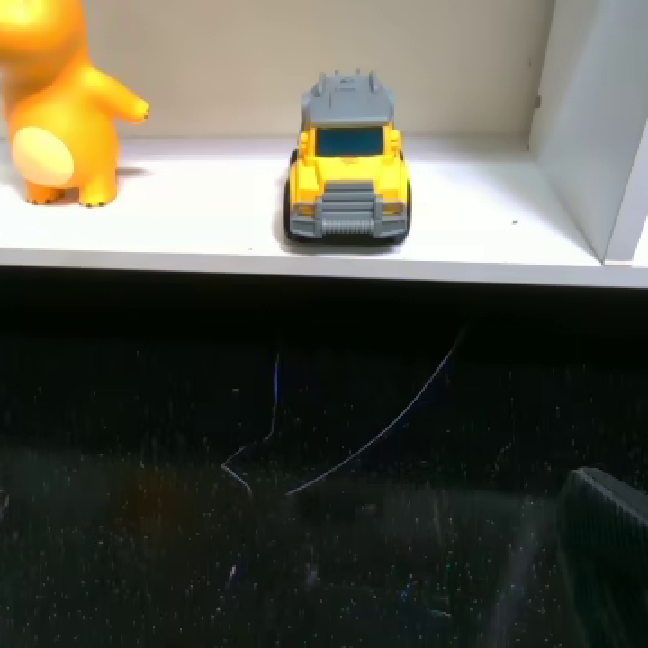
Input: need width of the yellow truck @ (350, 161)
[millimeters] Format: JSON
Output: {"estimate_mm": 53}
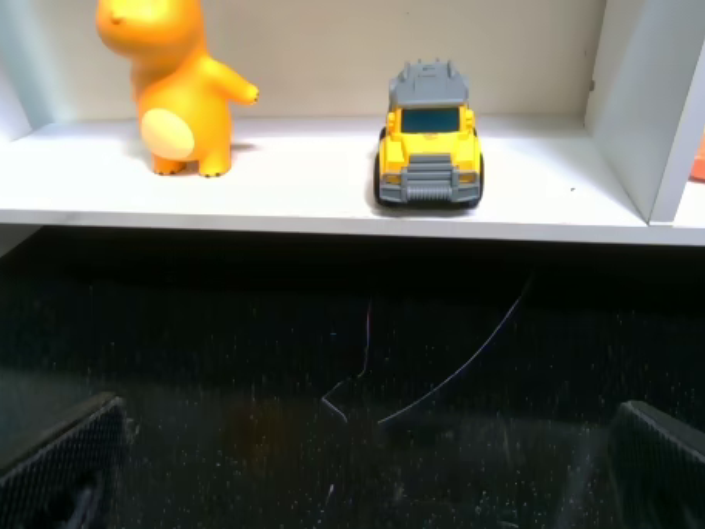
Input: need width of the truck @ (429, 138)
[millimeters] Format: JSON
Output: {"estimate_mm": 53}
